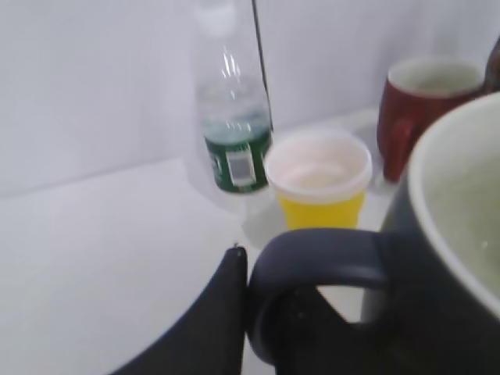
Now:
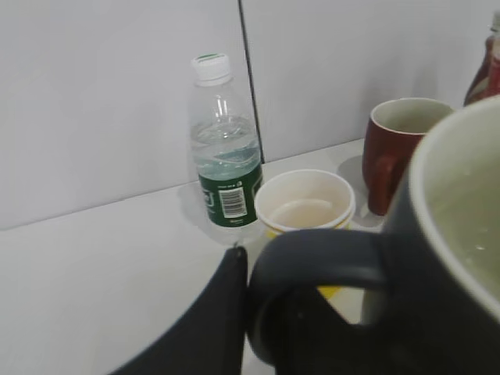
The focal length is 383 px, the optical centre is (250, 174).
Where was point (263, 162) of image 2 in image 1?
[272, 125]
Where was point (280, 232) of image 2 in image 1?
[292, 197]
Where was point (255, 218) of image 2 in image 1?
[265, 182]
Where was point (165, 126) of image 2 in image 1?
[169, 88]
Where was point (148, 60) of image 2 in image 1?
[151, 16]
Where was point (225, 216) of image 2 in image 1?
[233, 182]
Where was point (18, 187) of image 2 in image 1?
[20, 152]
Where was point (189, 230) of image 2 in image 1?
[195, 196]
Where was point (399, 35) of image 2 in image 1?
out of view
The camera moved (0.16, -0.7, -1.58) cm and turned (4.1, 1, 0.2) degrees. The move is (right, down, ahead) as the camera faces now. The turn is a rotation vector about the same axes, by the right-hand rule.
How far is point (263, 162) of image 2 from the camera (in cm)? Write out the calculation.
Same point in image 1: (272, 125)
Lens distortion: small
Without the rotation = (272, 125) rotated by (-4.1, -1, -0.2) degrees = (265, 153)
Shift in y = 153 - 162 = -9 px, too small to triangulate
Depth by eye ~ 48.4 cm
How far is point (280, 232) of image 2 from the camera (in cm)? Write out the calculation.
Same point in image 1: (292, 197)
Lens distortion: small
Without the rotation = (292, 197) rotated by (-4.1, -1, -0.2) degrees = (286, 224)
Shift in y = 224 - 232 = -8 px, too small to triangulate
Depth by eye ~ 25.5 cm
